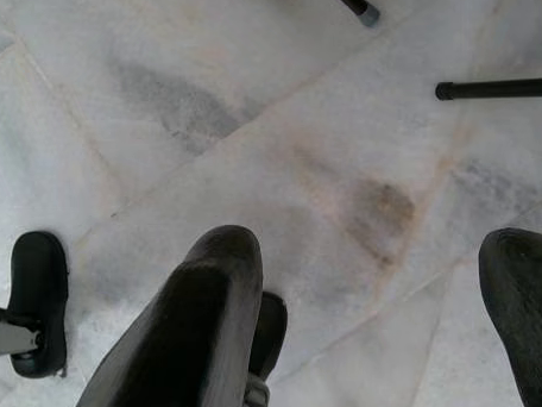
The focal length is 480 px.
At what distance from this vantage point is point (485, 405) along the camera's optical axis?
25.19 inches

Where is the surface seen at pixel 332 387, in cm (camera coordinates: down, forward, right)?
(25.4, 65.4, 8.5)

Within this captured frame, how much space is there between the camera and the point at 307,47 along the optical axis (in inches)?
25.98

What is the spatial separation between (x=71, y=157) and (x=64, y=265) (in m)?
0.149

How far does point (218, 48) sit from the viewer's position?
667 mm

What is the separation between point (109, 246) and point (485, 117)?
54.7cm

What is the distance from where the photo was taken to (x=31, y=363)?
0.624 metres

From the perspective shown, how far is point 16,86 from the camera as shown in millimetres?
685

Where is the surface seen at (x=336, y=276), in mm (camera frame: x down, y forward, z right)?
(101, 654, 91)

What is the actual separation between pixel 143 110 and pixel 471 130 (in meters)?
0.453

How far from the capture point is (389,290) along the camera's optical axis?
650 mm

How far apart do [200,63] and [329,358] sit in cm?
44.3

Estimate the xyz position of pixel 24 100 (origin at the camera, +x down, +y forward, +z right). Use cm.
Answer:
(-14.1, 68.4, -33.9)

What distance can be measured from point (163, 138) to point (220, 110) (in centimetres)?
8.7

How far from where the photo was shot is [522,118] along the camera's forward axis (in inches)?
25.37

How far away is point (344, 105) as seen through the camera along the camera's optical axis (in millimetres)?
656

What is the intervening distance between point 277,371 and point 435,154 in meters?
0.371

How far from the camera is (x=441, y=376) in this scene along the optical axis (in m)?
0.644
